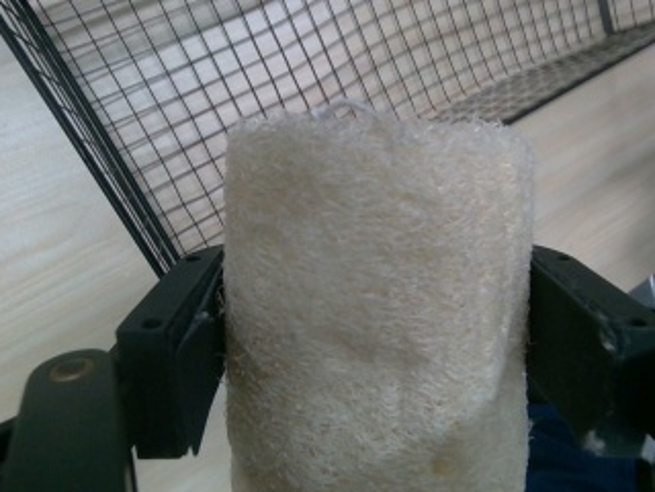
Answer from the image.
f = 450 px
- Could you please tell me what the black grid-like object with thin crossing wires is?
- A black wire mesh basket
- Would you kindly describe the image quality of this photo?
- The photo is somewhat soft and grainy, with muted colours.
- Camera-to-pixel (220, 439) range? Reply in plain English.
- In camera coordinates, pixel (220, 439) has a depth of 0.279 meters.
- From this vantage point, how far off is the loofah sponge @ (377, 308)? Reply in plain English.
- Measured from the camera, the loofah sponge @ (377, 308) is 0.073 meters away.
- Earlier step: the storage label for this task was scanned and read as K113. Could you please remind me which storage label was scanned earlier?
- K113
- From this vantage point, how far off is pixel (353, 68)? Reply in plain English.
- Measured from the camera, pixel (353, 68) is 0.273 meters away.
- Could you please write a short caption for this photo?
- A robot gripper holds a cream loofah sponge near a black wire mesh basket.
